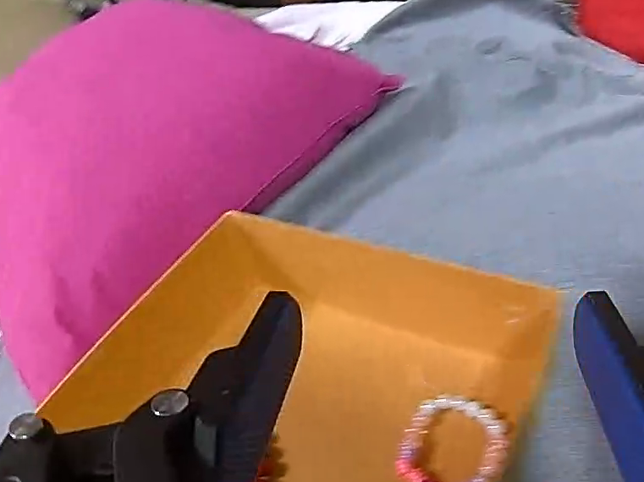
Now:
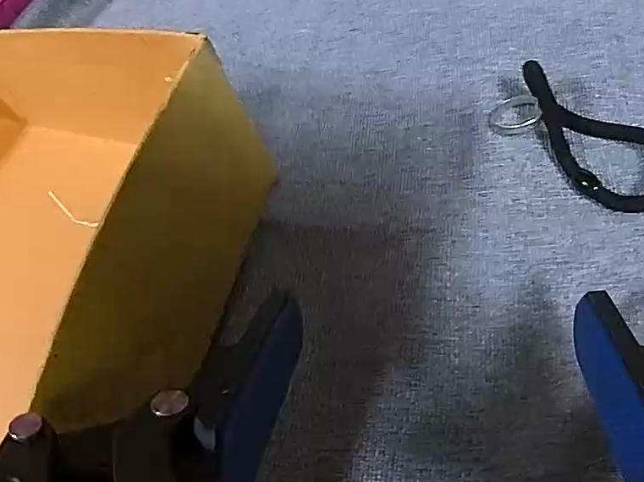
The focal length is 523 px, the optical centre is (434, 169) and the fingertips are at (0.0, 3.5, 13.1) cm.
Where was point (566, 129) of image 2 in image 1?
out of view
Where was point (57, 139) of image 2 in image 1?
[351, 321]
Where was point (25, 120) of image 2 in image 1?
[313, 297]
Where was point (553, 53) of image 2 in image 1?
out of view
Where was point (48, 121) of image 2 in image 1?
[344, 305]
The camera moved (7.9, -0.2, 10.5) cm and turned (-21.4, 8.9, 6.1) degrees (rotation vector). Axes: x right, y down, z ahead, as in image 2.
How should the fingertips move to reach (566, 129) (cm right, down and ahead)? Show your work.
In image 1: out of view, so can't triangulate
Depth ~ 18.0 cm
Right of the camera ~ 4.7 cm
Down from the camera ~ -1.4 cm
From the fingertips = (right, down, depth) - fingertips = (4.7, -1.4, 18.0) - (0.0, 3.5, 13.1) = (4.7, -4.9, 4.9) cm
Between the fingers? no
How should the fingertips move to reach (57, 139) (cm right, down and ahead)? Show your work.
In image 1: (351, 321)
Lens distortion: too large to triangulate
Depth ~ 19.1 cm
Right of the camera ~ -17.0 cm
Down from the camera ~ -1.4 cm
From the fingertips = (right, down, depth) - fingertips = (-17.0, -1.4, 19.1) - (0.0, 3.5, 13.1) = (-17.0, -4.9, 6.0) cm
Between the fingers? no
